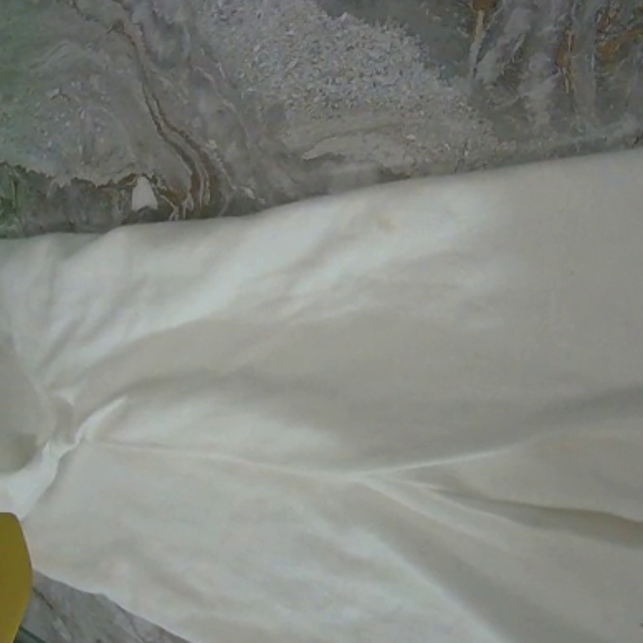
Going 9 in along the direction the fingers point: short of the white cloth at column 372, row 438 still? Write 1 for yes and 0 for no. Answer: 0
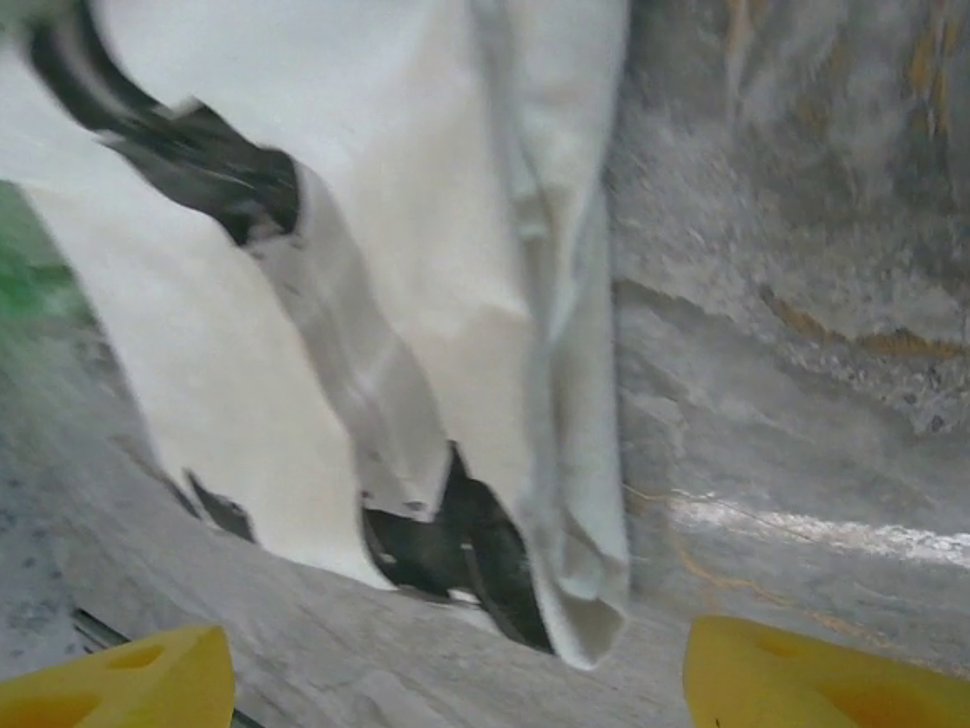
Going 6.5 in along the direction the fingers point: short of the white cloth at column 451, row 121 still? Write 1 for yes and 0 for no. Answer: 0
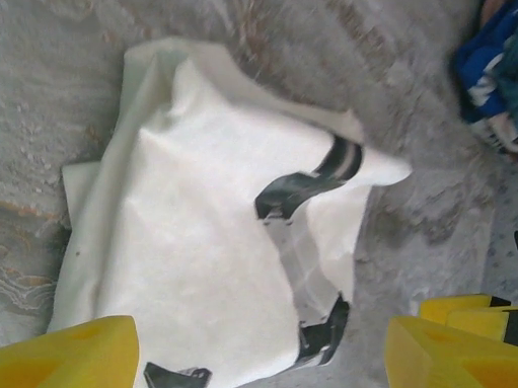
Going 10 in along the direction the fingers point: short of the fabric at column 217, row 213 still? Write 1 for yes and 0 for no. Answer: 0
